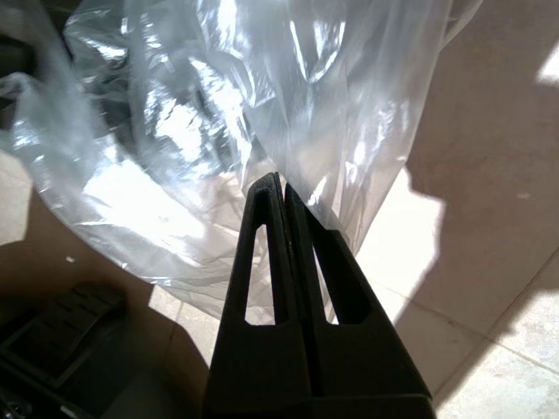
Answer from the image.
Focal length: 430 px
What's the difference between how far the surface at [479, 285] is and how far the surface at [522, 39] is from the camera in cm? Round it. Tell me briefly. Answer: by 9 centimeters
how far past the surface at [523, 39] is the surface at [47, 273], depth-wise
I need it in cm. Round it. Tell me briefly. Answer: Approximately 26 centimeters.
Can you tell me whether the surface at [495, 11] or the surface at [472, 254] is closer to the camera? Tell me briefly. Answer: the surface at [495, 11]
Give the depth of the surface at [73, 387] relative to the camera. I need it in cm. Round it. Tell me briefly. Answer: Approximately 44 centimeters.
